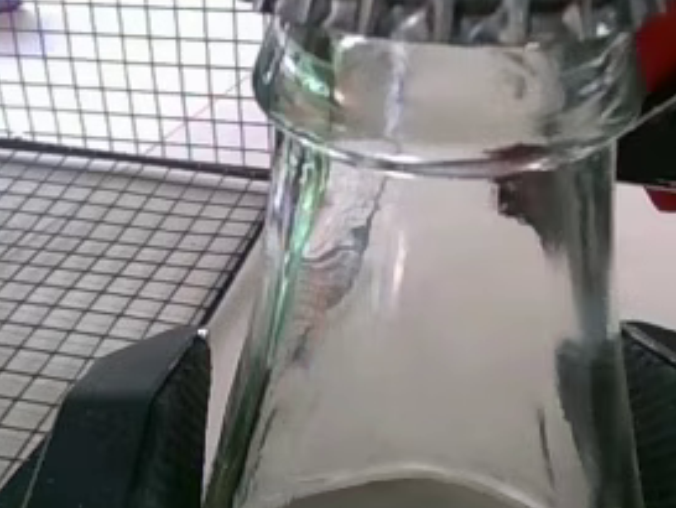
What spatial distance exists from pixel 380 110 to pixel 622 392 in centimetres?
3.4

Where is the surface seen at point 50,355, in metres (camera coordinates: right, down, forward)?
(-0.091, 0.032, 0.309)

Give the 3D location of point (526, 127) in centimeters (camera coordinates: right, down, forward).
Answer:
(1.4, -1.0, 7.6)

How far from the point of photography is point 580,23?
0.237ft

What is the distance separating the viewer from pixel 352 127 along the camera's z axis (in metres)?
0.08

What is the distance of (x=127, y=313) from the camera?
33.1cm

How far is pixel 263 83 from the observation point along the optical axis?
84 millimetres

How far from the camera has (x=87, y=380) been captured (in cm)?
8.4

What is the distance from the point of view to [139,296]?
1.117ft

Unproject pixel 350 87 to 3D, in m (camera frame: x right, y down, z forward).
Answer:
(0.001, -0.013, 0.076)

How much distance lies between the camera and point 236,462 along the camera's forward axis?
0.09 m

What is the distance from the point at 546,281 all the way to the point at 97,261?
0.986 ft

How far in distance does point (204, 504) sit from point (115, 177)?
0.34 m

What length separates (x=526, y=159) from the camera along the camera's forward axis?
0.253 feet

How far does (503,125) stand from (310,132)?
1.6 centimetres

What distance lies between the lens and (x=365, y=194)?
0.08 m

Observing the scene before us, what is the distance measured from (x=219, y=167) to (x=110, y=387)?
34.7 centimetres
